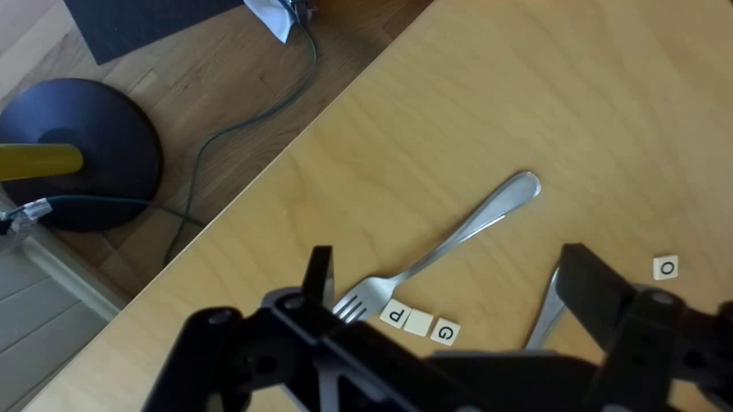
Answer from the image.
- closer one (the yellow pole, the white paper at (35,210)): The yellow pole
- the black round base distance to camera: 0.946 metres
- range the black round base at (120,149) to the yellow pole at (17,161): 0.232 metres
